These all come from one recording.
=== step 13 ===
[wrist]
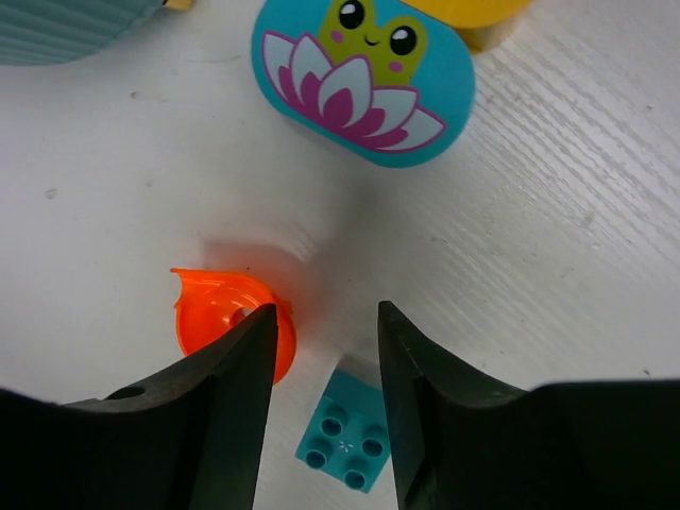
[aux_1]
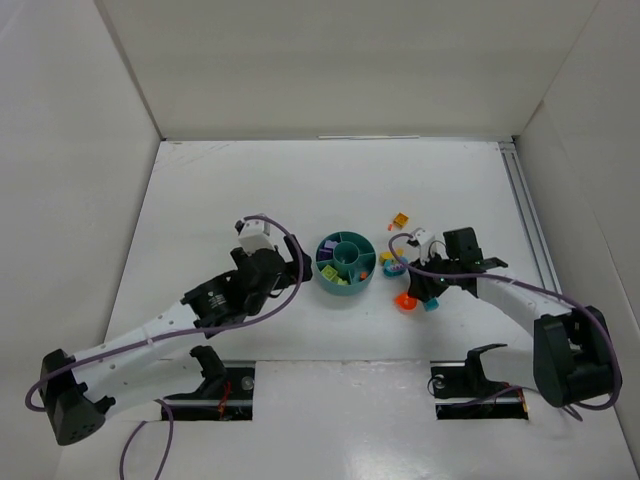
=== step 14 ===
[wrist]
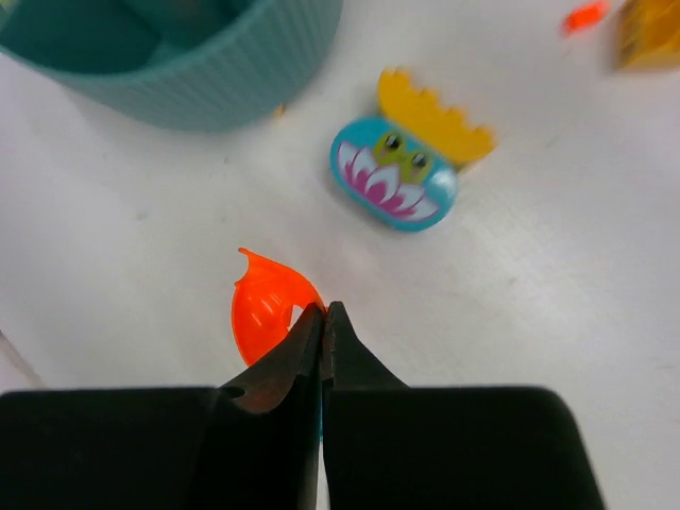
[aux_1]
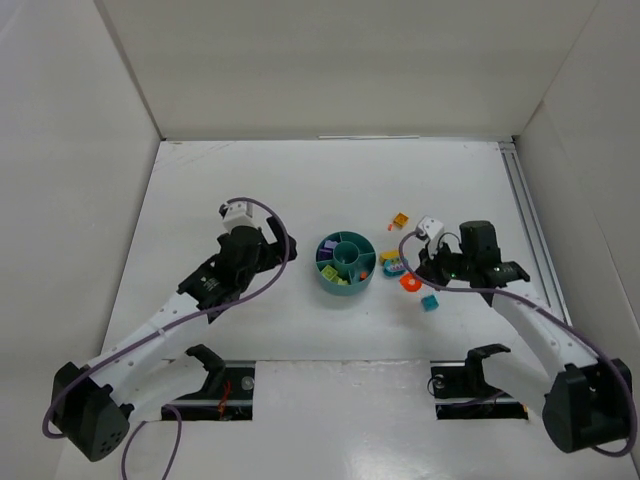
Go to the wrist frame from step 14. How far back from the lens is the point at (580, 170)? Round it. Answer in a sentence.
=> From where the picture was taken, the point at (580, 170) is about 0.22 m away.
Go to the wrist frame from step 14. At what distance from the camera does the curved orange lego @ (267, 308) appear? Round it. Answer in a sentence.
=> As far as I can tell, the curved orange lego @ (267, 308) is 0.17 m from the camera.
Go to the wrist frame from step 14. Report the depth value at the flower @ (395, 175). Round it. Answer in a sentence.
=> As far as I can tell, the flower @ (395, 175) is 0.20 m from the camera.
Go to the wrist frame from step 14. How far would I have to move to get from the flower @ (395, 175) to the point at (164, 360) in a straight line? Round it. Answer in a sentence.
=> The real-world distance between the flower @ (395, 175) and the point at (164, 360) is approximately 0.17 m.
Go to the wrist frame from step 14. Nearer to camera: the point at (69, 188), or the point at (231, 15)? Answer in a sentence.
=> Looking at the point at (69, 188) and the point at (231, 15), the camera sits closer to the point at (231, 15).
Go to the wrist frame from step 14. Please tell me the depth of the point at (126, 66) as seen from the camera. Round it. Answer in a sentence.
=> The camera is separated from the point at (126, 66) by 0.21 m.
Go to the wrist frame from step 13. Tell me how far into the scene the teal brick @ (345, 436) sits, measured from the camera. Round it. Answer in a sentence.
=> The teal brick @ (345, 436) is at a depth of 0.15 m.
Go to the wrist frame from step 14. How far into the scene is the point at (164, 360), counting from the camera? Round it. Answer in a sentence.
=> The point at (164, 360) sits 0.24 m from the camera.
